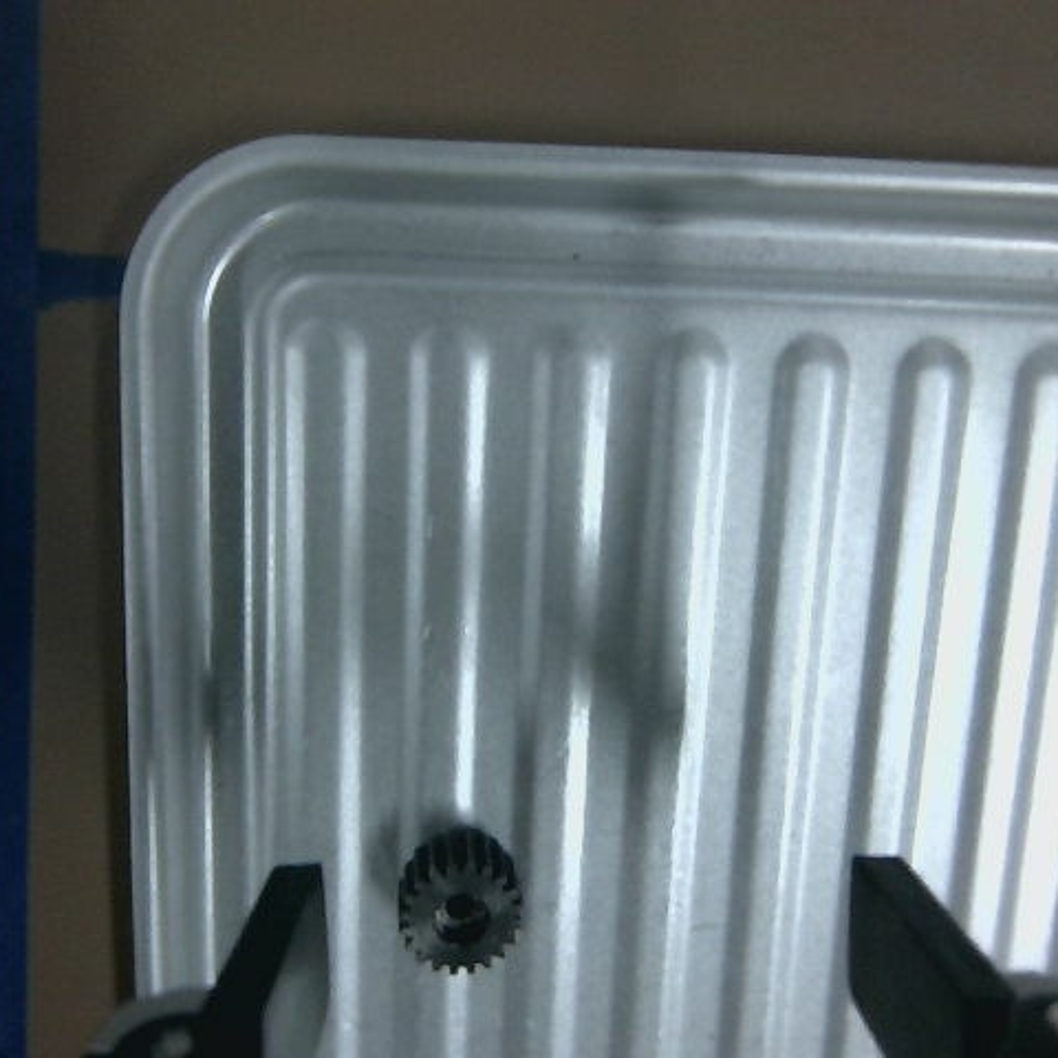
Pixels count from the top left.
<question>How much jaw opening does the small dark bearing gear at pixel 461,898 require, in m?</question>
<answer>0.021</answer>
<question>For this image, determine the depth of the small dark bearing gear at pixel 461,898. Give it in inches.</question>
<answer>7.1</answer>
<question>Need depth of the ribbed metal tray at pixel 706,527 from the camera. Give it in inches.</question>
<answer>7.0</answer>
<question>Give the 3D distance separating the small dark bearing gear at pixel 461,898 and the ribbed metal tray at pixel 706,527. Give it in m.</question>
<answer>0.078</answer>
